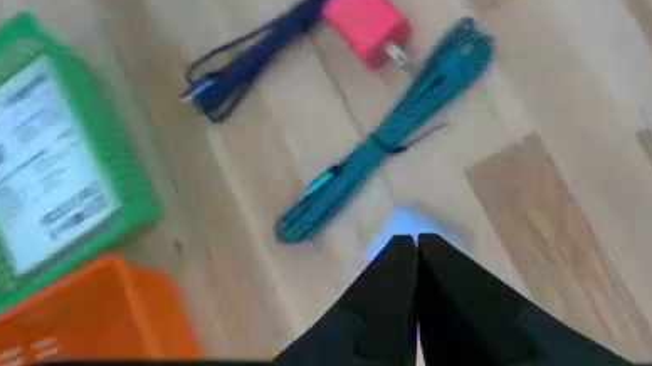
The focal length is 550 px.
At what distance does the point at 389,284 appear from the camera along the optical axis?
0.263ft

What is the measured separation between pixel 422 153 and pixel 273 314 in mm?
133

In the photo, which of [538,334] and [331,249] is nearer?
[538,334]

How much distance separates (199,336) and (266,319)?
4.6 cm

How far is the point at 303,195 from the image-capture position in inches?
13.23

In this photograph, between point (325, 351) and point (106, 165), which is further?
point (106, 165)

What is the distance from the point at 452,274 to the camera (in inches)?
3.28

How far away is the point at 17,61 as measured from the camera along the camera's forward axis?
0.35 m

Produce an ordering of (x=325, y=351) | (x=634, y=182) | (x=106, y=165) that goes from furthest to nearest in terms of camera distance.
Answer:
1. (x=106, y=165)
2. (x=634, y=182)
3. (x=325, y=351)

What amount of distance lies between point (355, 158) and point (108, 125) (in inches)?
6.36

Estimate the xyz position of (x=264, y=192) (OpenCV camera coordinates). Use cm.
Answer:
(-3.8, 0.6, 34.5)

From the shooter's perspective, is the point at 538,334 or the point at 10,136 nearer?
the point at 538,334

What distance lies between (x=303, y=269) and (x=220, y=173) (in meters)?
0.08

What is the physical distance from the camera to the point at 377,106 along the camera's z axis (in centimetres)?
32.7

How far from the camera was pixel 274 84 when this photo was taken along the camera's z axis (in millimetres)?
347

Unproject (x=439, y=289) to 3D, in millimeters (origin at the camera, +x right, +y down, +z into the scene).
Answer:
(17, 16, 81)

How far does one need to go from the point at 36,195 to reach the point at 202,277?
0.11m

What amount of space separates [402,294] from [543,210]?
0.803ft

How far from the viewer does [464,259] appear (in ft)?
0.30

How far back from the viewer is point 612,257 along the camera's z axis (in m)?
0.28

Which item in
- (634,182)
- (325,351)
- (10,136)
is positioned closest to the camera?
(325,351)

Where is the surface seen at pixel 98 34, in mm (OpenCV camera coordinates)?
(-158, -104, 390)

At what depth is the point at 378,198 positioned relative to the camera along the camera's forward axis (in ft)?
1.06
